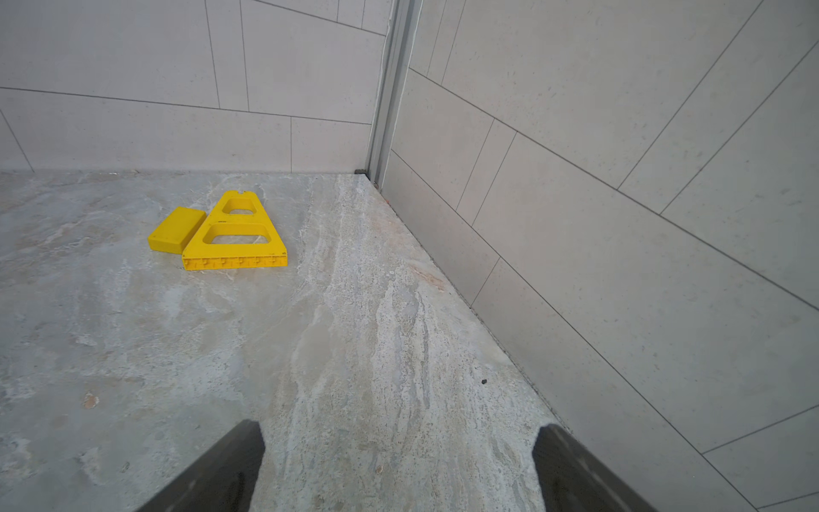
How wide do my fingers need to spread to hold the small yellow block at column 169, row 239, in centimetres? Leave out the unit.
3.8
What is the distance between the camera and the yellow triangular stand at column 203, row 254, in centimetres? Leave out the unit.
29.3
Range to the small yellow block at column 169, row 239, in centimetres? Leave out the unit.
29.9
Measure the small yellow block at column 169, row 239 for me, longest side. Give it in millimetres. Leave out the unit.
60
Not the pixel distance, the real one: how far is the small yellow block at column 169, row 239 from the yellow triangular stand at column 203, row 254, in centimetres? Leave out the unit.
4.3
